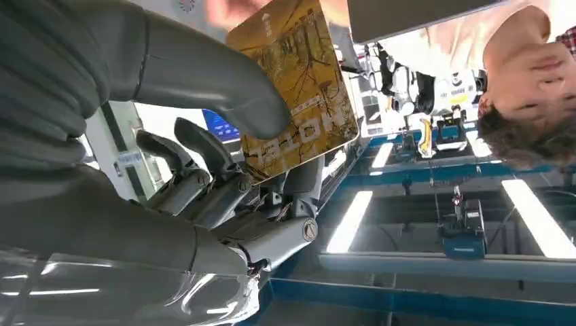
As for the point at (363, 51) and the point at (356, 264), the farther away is the point at (363, 51).
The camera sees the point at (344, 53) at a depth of 341 cm.
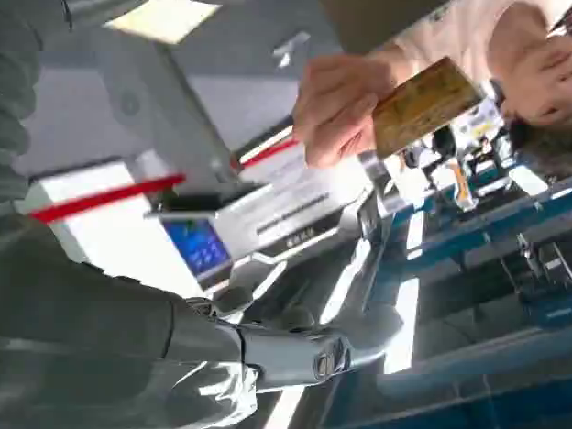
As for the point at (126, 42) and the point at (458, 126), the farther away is the point at (458, 126).
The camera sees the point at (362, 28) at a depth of 33 cm.
